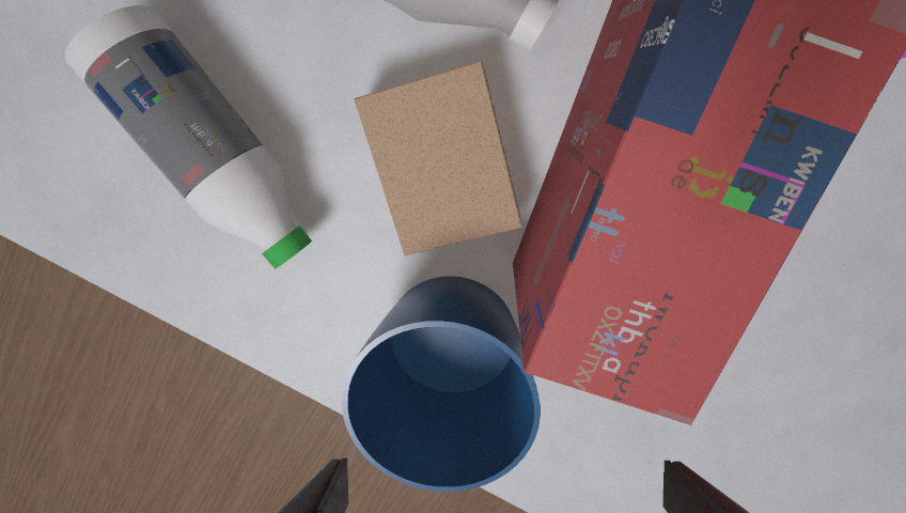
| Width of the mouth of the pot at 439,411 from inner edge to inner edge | 10.7cm |
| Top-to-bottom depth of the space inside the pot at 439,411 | 8.7cm |
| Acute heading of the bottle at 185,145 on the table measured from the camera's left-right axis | 54 degrees |
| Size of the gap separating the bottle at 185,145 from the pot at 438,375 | 6.8cm |
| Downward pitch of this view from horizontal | 71 degrees |
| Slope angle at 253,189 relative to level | 48 degrees |
